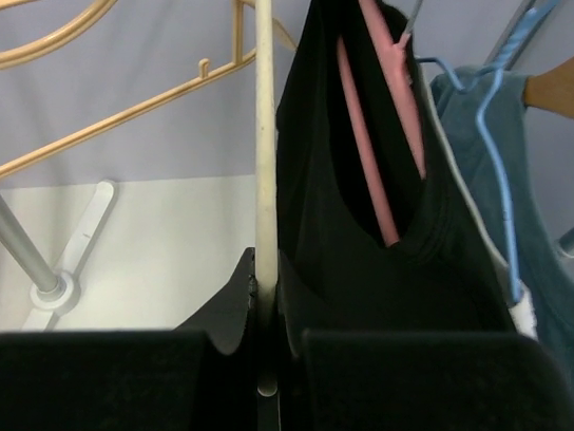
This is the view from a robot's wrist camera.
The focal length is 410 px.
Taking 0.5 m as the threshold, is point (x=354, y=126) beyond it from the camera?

No

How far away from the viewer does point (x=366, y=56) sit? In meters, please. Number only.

0.252

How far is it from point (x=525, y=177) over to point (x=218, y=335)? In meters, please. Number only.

0.275

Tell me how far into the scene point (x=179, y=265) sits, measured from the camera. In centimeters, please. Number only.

59.8

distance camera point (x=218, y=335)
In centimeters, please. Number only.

7.6

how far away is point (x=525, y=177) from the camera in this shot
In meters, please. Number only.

0.283

